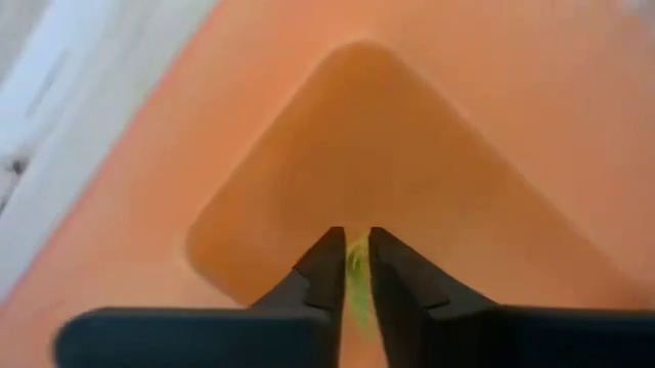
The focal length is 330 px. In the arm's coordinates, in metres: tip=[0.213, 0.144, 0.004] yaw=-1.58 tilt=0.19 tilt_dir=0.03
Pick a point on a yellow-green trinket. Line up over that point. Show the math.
Yellow-green trinket: at (357, 275)
Spot straight below the gripper: (357, 233)
Error right in the picture ≈ 0.001 m
Error up in the picture ≈ -0.017 m
Picture right, in the arm's axes = (cos(yaw), sin(yaw)) = (cos(-1.58), sin(-1.58)) = (-0.009, -1.000)
Picture up, in the arm's axes = (-sin(yaw), cos(yaw)) = (1.000, -0.009)
Move = error right * picture right + error up * picture up = 0.001 * (-0.009, -1.000) + (-0.017) * (1.000, -0.009) = (-0.017, -0.001) m
Goal = tip + move = (0.213, 0.144) + (-0.017, -0.001) = (0.196, 0.143) m
Distance to move = sqrt((-0.017)^2 + (-0.001)^2) = 0.017 m
Lined up already (within 0.02 m)? 0.017 < 0.02, so yes
